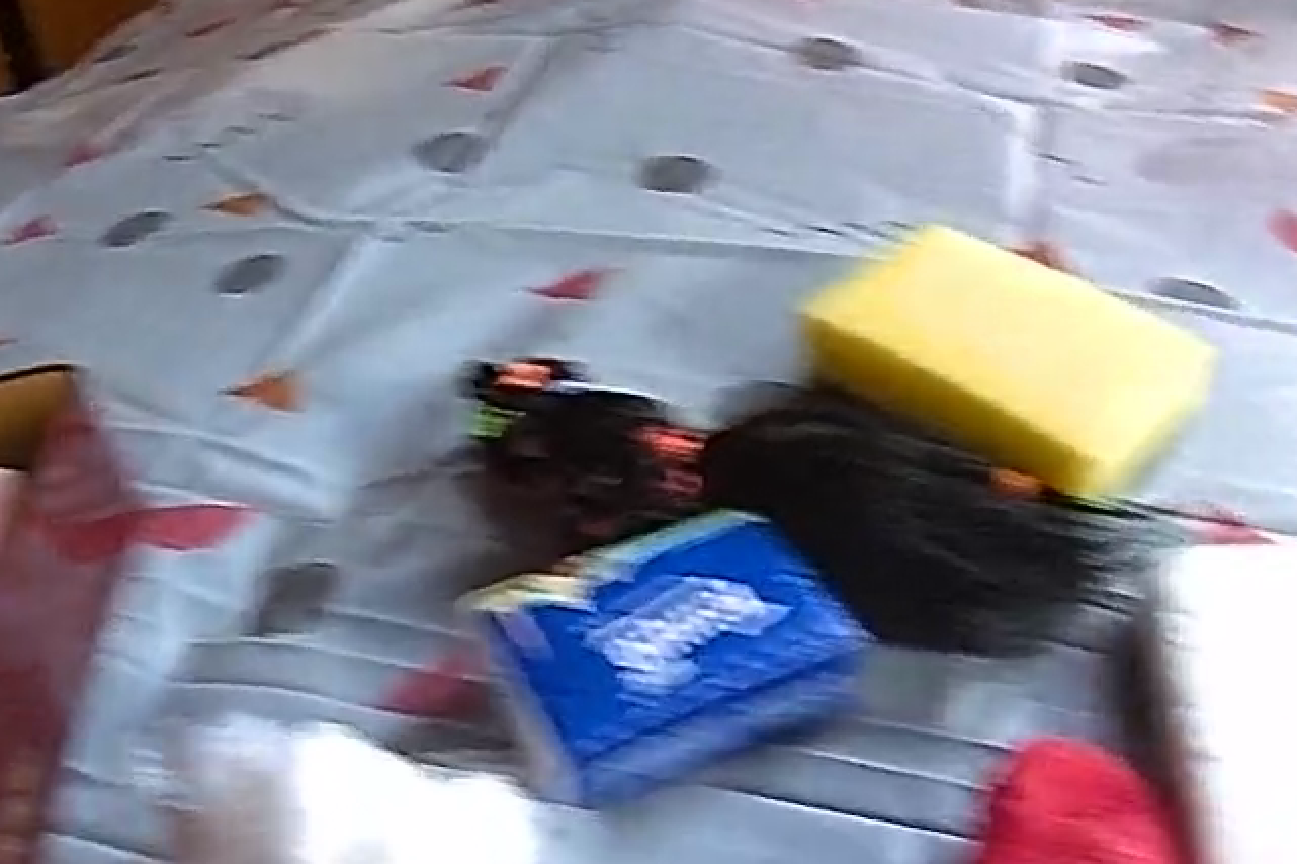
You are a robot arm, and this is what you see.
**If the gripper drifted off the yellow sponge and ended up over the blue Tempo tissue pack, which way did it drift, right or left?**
left

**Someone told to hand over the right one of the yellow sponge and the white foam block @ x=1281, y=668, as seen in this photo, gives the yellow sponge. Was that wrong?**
yes

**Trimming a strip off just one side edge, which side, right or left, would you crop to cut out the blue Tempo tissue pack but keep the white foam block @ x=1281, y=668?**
left

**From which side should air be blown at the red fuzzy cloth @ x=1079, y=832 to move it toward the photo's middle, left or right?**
right

